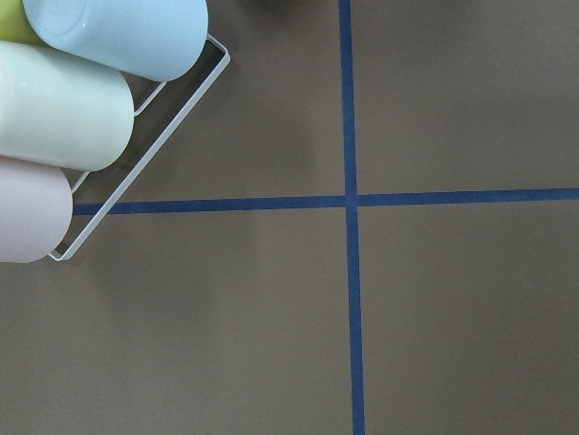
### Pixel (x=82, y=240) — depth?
Around 380 millimetres.

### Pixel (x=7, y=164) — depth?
Around 260 millimetres.

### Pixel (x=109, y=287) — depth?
Around 380 millimetres.

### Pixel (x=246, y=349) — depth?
Around 374 millimetres.

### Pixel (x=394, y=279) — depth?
Around 372 millimetres.

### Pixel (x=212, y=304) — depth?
Around 376 millimetres.

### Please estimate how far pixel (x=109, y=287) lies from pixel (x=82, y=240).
Estimated: 46 millimetres.

